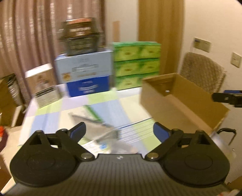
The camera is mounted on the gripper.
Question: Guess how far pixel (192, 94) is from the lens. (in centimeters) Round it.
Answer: 45 centimeters

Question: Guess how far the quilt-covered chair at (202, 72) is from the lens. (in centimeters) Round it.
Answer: 71 centimeters

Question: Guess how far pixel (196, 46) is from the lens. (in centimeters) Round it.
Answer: 74 centimeters

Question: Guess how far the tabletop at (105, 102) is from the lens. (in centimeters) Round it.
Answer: 54 centimeters

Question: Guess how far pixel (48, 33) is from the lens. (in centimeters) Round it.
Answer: 103 centimeters

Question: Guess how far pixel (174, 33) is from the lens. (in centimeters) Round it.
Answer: 79 centimeters

